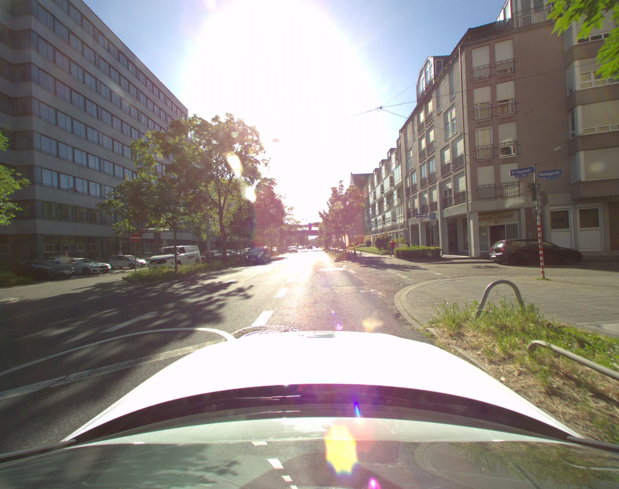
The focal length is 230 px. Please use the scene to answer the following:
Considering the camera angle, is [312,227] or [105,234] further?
[312,227]

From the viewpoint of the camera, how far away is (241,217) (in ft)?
94.3

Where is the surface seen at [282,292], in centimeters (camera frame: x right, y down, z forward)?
(-100, 156, 744)

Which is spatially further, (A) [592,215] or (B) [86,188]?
(B) [86,188]

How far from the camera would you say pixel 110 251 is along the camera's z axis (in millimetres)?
34535

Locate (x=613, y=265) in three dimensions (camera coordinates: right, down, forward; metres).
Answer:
(14.39, 1.05, 11.12)

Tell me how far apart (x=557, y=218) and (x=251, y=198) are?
32.7m

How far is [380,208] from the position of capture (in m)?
45.6

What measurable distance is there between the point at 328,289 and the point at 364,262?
1137 centimetres

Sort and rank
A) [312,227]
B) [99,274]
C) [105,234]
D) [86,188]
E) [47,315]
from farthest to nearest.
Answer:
[312,227], [105,234], [86,188], [99,274], [47,315]

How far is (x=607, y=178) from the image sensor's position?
45.9ft

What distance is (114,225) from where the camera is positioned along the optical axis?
2898 centimetres

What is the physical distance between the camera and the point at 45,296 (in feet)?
30.1

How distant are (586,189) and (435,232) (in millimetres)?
11434

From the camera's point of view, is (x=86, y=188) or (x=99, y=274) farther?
(x=86, y=188)

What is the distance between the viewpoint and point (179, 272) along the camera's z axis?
48.1ft

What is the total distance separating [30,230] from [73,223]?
4088mm

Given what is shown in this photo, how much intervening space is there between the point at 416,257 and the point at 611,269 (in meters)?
9.14

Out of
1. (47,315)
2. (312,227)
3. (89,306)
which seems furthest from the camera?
(312,227)

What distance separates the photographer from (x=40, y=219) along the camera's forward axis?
25691mm

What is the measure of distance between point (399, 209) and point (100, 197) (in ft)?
141

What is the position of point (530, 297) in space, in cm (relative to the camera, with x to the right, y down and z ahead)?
(504, 125, 537)

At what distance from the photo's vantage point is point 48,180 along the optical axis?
27.1 metres
